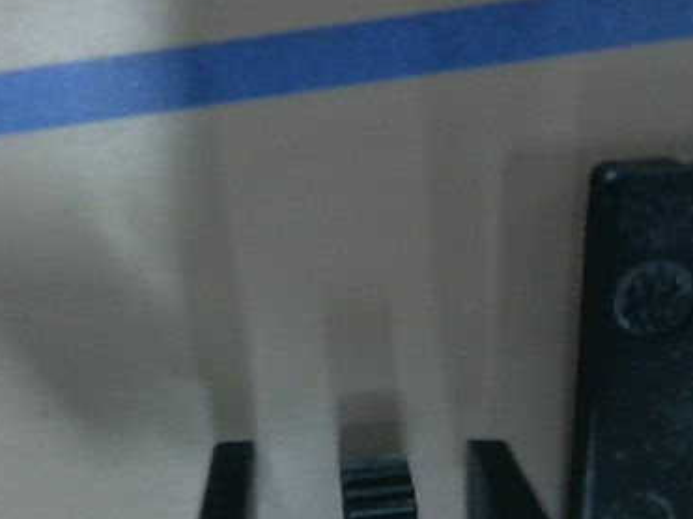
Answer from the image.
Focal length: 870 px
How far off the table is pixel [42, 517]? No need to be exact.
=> It's 0.00 meters up.
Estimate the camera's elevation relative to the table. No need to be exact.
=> It's 0.14 meters up.
